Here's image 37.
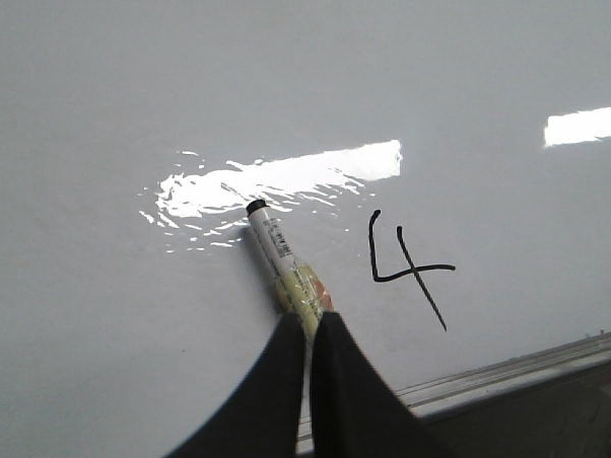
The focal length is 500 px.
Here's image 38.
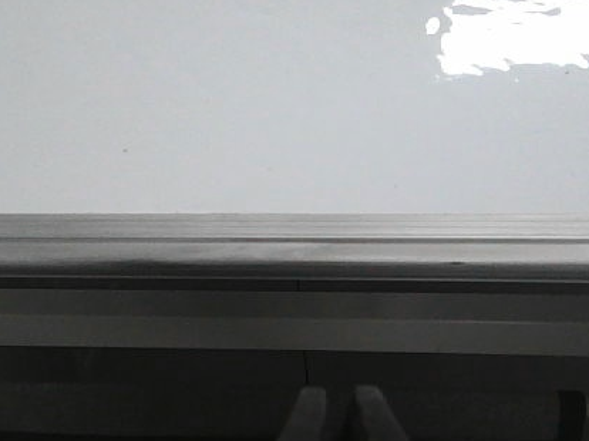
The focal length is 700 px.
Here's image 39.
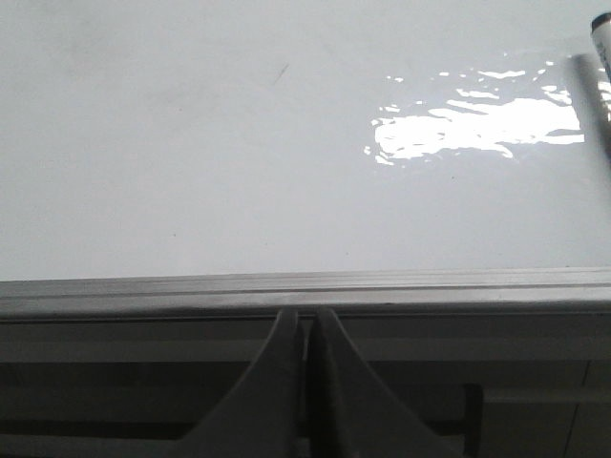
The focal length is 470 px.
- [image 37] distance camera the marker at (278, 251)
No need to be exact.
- about 30 cm
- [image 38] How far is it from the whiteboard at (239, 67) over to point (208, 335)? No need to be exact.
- about 10 cm
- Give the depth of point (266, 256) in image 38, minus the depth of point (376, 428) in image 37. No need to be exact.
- 17 cm
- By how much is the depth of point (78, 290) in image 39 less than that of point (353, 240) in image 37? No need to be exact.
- 8 cm
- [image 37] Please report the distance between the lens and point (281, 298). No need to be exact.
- about 30 cm
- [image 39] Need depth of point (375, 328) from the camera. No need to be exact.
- about 25 cm
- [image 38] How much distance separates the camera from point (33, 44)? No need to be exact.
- about 28 cm
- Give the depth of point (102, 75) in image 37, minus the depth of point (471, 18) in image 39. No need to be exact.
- 5 cm
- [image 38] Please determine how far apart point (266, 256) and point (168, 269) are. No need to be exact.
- about 3 cm
